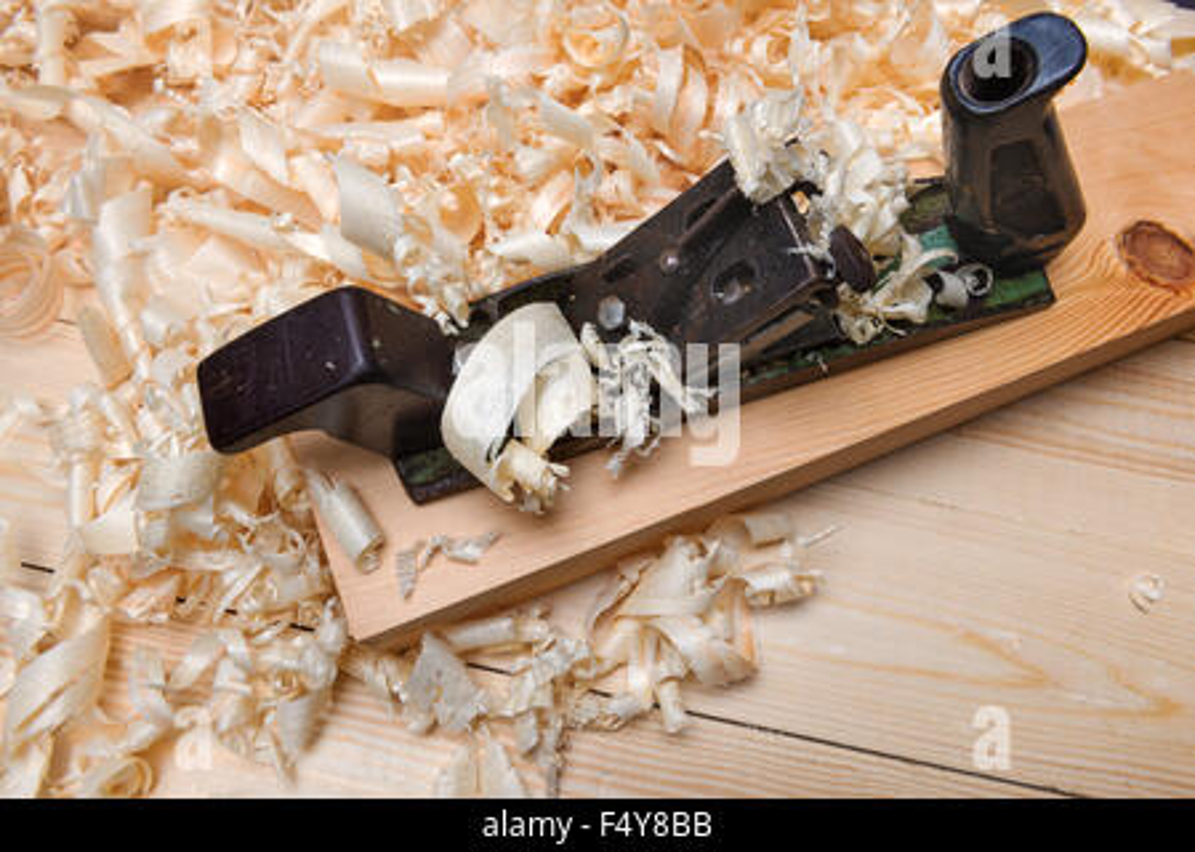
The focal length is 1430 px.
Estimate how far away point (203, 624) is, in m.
0.441
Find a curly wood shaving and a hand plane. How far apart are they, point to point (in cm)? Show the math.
Curly wood shaving: at (504, 400), depth ≈ 38.2 cm
Hand plane: at (693, 278), depth ≈ 39.6 cm
Gap in the image plane ≈ 6.2 cm
Depth gap = 39.6 − 38.2 = 1.4 cm
Distance = √(gap in the image plane² + depth gap²) = √(6.2² + 1.4²) = 6.4 cm
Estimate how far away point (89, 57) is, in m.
0.495
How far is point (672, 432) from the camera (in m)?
0.421
